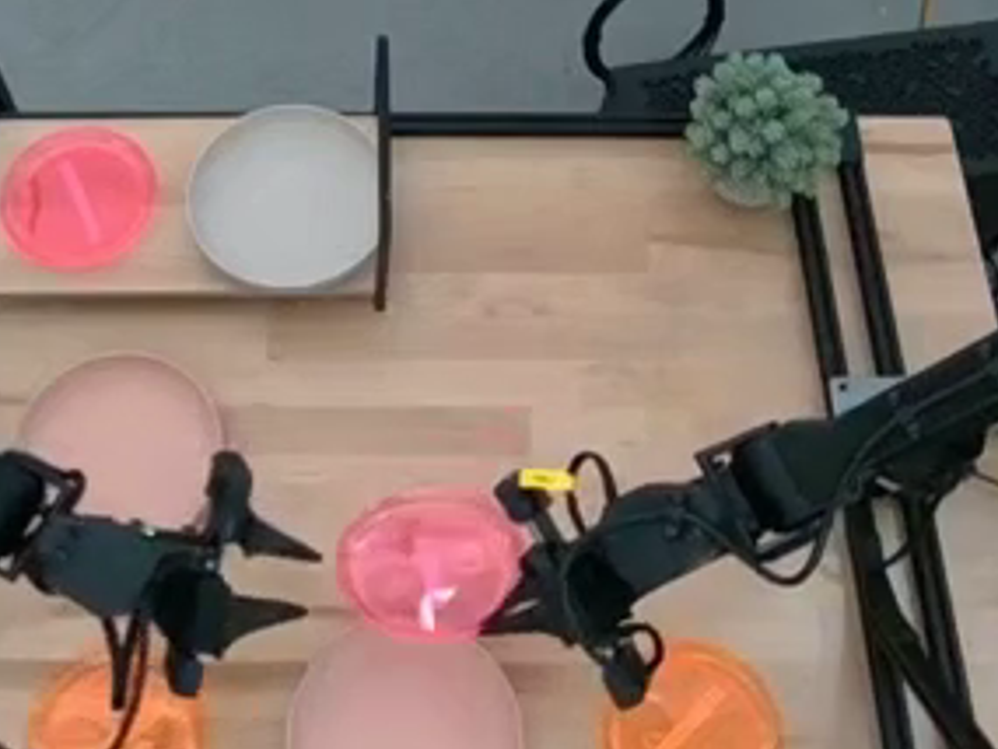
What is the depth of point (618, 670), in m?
0.779
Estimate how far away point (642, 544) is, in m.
0.700
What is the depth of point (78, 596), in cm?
70.6
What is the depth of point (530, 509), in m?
0.799
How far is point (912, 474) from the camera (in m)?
0.896
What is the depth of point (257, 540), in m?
0.818
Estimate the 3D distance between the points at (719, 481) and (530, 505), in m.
0.134
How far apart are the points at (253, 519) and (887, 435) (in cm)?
43.4
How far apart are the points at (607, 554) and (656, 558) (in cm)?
8.2
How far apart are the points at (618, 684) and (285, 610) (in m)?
0.256
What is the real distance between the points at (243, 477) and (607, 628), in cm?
27.0
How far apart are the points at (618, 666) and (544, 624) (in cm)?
5.8
